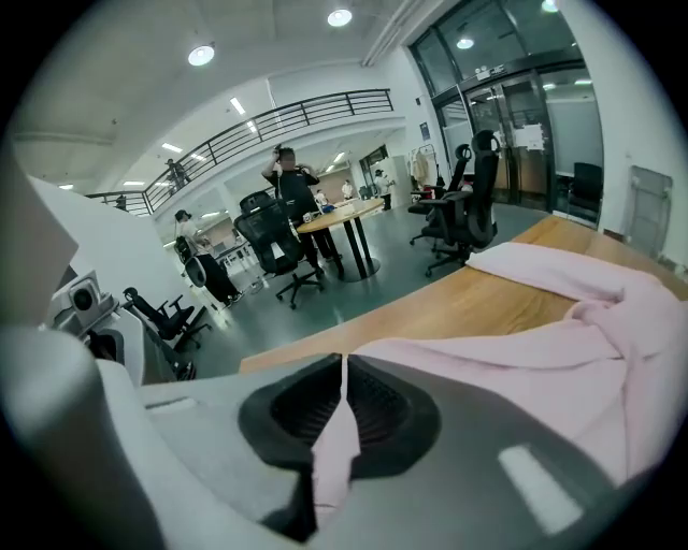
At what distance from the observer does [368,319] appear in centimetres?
26.9

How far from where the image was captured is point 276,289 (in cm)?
235.8

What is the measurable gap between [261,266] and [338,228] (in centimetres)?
311.3

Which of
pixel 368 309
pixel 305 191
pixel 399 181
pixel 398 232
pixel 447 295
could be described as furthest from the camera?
pixel 399 181

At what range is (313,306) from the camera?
170.4cm

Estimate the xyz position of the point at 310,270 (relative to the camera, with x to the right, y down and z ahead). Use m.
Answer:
(-0.536, -0.072, 2.443)

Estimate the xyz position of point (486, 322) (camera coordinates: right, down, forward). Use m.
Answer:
(0.197, 0.067, 0.179)

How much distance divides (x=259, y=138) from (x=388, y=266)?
14.615 ft

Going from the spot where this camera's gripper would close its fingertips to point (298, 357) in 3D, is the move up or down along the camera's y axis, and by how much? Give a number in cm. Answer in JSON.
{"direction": "down", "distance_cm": 8.1}

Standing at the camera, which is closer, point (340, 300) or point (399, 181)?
point (340, 300)

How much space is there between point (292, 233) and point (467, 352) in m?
1.689

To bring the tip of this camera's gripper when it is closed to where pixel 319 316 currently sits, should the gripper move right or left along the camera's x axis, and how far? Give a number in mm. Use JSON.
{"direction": "left", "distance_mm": 241}

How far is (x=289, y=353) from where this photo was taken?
0.254 m

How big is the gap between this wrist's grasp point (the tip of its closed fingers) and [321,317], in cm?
147.1

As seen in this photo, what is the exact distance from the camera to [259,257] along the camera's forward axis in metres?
1.539

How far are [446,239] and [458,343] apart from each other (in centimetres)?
121.8

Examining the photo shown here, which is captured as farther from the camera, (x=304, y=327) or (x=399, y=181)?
(x=399, y=181)

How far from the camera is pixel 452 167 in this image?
3338 millimetres

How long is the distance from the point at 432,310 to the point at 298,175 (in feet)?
6.949

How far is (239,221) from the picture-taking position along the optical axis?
1277 mm

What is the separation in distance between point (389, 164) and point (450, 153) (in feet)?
6.446

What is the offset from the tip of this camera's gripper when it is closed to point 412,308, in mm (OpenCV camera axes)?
(118, 3, 148)

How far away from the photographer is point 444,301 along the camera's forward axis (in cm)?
24.1

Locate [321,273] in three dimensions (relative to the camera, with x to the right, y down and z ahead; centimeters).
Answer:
(-33.2, -2.1, 229.5)

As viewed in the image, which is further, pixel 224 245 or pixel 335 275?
pixel 224 245

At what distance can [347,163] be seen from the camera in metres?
5.448

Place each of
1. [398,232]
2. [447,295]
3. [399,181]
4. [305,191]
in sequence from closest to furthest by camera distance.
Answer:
[447,295] → [305,191] → [398,232] → [399,181]
